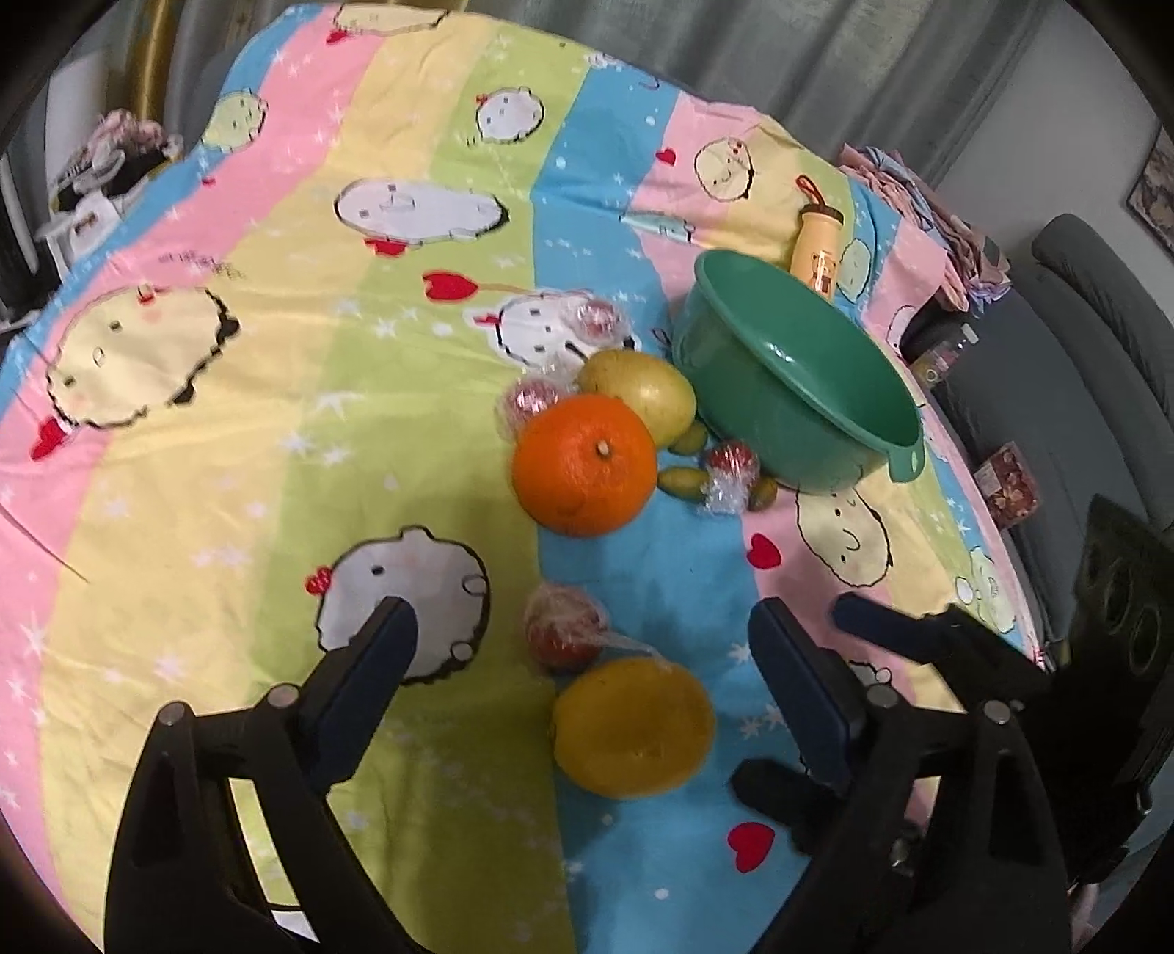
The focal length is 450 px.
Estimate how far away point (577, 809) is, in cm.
13.5
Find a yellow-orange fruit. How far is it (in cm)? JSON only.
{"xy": [632, 726], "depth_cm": 12.5}
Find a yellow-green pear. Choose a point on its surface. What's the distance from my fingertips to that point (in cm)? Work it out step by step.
Where the fingertips would meet: pixel (588, 597), depth ≈ 13.1 cm
Yellow-green pear: pixel (644, 394), depth ≈ 22.1 cm
Ahead = object depth − fingertip depth = 22.1 − 13.1 = 9.0 cm
Right of the fingertips ≈ 2.8 cm
Down from the fingertips ≈ -7.7 cm
Straight-line distance = √(ahead² + right² + down²) = √(9.0² + 2.8² + (-7.7)²) = 12.2 cm
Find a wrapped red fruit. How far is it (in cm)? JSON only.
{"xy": [563, 627], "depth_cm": 15.2}
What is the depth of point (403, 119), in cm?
34.4
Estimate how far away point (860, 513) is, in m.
0.298
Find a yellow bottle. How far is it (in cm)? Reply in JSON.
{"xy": [815, 253], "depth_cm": 48.9}
